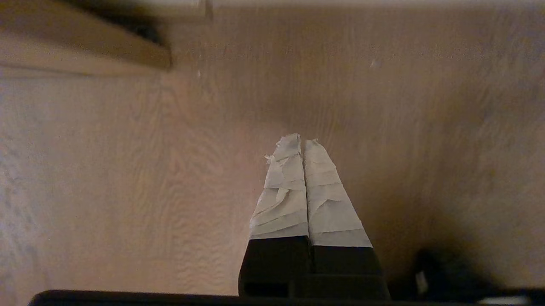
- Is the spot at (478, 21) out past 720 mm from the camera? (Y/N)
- N
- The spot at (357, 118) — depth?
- 56.8 cm
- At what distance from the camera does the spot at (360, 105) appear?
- 56.2 cm
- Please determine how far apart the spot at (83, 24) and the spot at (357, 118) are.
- 47.0 cm
